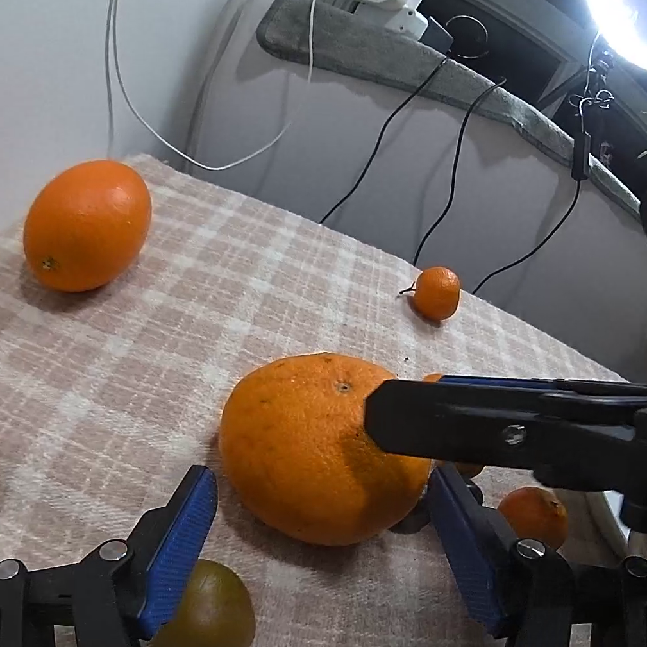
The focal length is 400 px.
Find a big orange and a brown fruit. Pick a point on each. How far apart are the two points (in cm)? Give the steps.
Big orange: at (301, 462), depth ≈ 10.7 cm
Brown fruit: at (209, 633), depth ≈ 8.3 cm
Gap in the image plane ≈ 4.9 cm
Depth gap = 10.7 − 8.3 = 2.4 cm
Straight-line distance = √(gap in the image plane² + depth gap²) = √(4.9² + 2.4²) = 5.5 cm
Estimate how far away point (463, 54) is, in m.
0.97
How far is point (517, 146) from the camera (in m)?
0.39
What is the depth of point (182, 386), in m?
0.16
